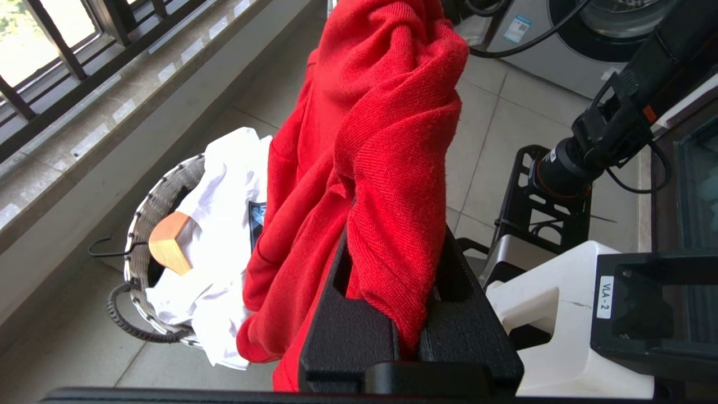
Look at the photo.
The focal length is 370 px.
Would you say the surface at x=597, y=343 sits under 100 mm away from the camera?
No
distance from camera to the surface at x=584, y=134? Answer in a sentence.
The surface at x=584, y=134 has a depth from the camera of 553 mm.
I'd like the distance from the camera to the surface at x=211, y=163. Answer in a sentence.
The distance from the camera to the surface at x=211, y=163 is 702 mm.
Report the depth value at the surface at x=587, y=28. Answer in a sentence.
In this image, the depth of the surface at x=587, y=28 is roughly 1261 mm.
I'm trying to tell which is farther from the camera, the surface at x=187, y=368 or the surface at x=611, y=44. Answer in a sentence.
Comparing how far the surface at x=187, y=368 and the surface at x=611, y=44 are from the camera, the farther is the surface at x=611, y=44.
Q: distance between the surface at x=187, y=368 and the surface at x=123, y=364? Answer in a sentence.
In the real scene, the surface at x=187, y=368 and the surface at x=123, y=364 are separated by 140 mm, point to point.
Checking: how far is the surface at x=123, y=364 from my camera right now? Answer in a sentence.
The range from the camera to the surface at x=123, y=364 is 825 mm.
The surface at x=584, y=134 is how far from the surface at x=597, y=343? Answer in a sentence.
Going straight from the surface at x=597, y=343 to the surface at x=584, y=134 covers 376 mm.
